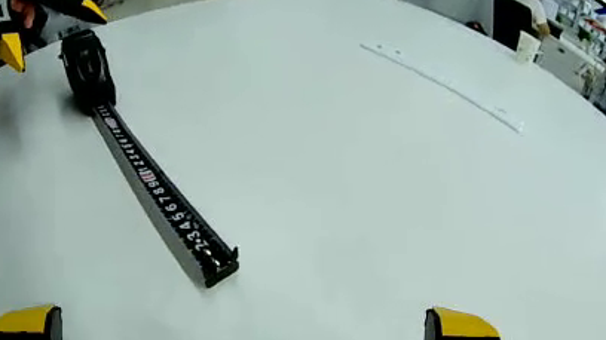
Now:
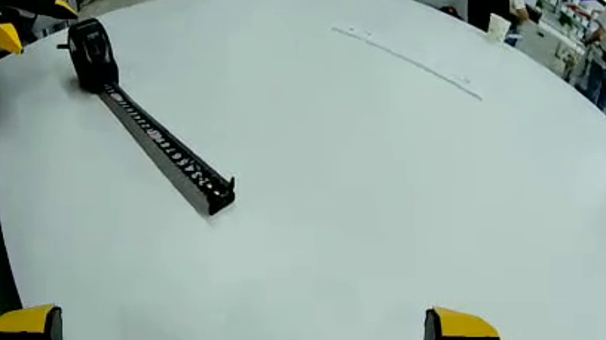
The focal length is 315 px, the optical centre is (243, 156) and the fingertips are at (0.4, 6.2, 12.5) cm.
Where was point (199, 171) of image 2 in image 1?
[197, 230]
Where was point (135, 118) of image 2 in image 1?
[128, 152]
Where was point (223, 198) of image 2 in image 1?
[223, 270]
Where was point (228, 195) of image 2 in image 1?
[230, 265]
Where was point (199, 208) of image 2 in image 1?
[194, 278]
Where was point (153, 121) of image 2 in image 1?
[148, 157]
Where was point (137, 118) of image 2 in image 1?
[130, 152]
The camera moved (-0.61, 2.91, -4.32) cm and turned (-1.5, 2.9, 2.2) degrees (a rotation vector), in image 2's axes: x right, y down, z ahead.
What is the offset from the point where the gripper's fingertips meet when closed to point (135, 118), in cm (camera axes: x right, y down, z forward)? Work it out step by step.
Match in image 1: (128, 152)
Lens distortion: small
Corrected for the turn = (128, 152) rotated by (1.5, -2.9, -2.2) degrees = (109, 148)
Disparity in y = 148 - 118 = 30 px
Pixels from centre = 148 - 156 = -8 px
Depth = (focal length · move down - pixels from centre · move ahead) / disparity = (315 · 2.91 - (-8) · (-4.32)) / 30 = (916.65 - 34.56) / 30 = 882.09 / 30 = 29.4 cm
Right of the camera ≈ -10.6 cm
Down from the camera ≈ -3.8 cm
Offset = (right, down, depth) - fingertips = (-10.6, -3.8, 29.4) - (0.4, 6.2, 12.5) = (-11.0, -10.0, 16.9) cm
Between the fingers? no
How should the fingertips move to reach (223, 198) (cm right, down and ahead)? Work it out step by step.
Match in image 1: (223, 270)
Lens distortion: small
Corrected for the turn = (223, 270) rotated by (1.5, -2.9, -2.2) degrees = (211, 262)
Disparity in y = 262 - 198 = 64 px
Pixels from centre = 262 - 156 = 106 px
Depth = (focal length · move down - pixels from centre · move ahead) / disparity = (315 · 2.91 - 106 · (-4.32)) / 64 = (916.65 - (-457.92)) / 64 = 1374.57 / 64 = 21.5 cm
Right of the camera = (x - centre x) · depth / focal length = (223 - 243) · 21.5 / 315 = -1.4 cm
Down from the camera = (y - centre y) · depth / focal length = (198 - 156) · 21.5 / 315 = 2.9 cm
Offset = (right, down, depth) - fingertips = (-1.4, 2.9, 21.5) - (0.4, 6.2, 12.5) = (-1.8, -3.3, 9.0) cm
Between the fingers? no
